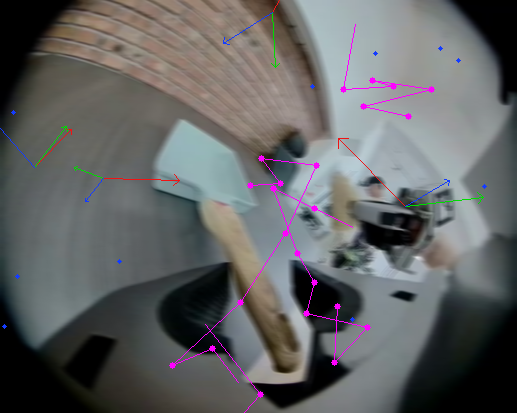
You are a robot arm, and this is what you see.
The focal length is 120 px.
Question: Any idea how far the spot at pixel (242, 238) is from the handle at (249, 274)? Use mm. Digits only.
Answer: 29

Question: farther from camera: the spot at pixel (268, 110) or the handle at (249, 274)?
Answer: spot at pixel (268, 110)

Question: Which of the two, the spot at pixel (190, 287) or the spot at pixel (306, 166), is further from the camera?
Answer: spot at pixel (306, 166)

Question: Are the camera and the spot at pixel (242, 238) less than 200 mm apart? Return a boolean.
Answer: True

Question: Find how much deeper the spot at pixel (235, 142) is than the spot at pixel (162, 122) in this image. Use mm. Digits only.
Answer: 402

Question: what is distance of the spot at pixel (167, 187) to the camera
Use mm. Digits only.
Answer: 120

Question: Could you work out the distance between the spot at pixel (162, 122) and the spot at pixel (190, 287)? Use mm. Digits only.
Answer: 340

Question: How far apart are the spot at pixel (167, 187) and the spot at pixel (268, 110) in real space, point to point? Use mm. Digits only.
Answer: 810

